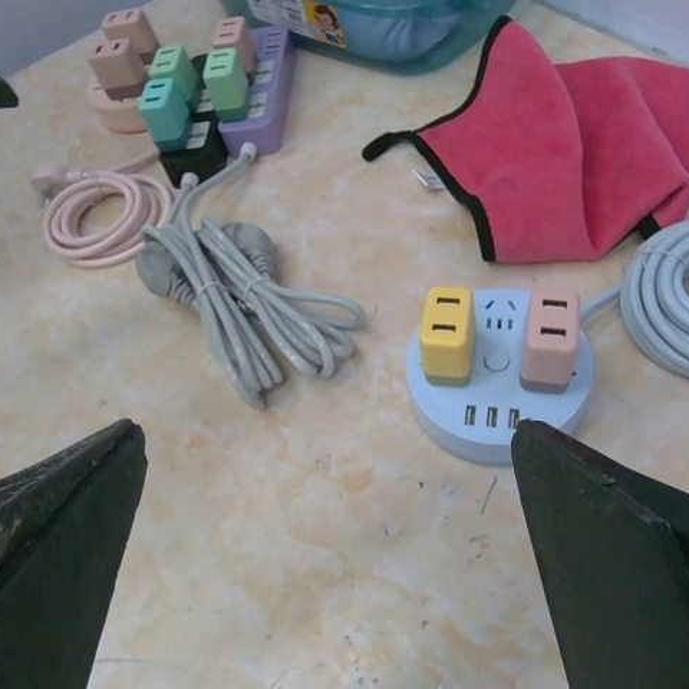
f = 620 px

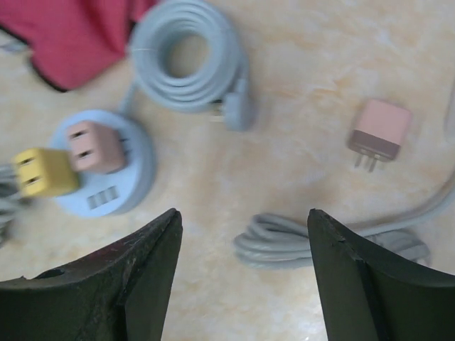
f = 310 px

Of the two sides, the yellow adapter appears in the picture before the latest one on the right.
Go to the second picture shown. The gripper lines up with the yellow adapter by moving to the left.
